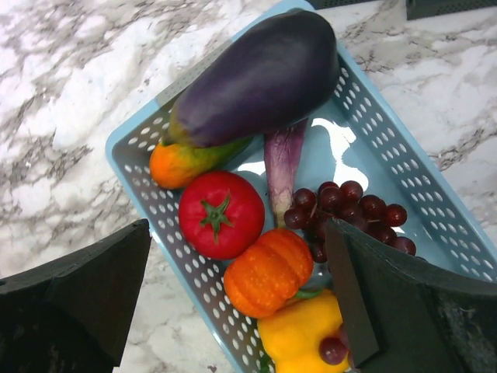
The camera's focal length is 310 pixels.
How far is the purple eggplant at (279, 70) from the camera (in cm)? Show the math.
True size ≈ 13.0 cm
Edges: (189, 144), (332, 29)
Size in the image = √((332 - 189)² + (144 - 29)²) = 184 px
Depth = focal length × true size / size in the image = 310 × 13.0 / 184 = 21.9 cm
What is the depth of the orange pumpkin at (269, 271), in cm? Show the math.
True size ≈ 7.9 cm
Edges: (233, 305), (304, 241)
Size in the image = √((304 - 233)² + (305 - 241)²) = 96 px
Depth = focal length × true size / size in the image = 310 × 7.9 / 96 = 25.5 cm
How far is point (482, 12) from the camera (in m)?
0.287
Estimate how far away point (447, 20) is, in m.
0.292
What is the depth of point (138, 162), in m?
0.293
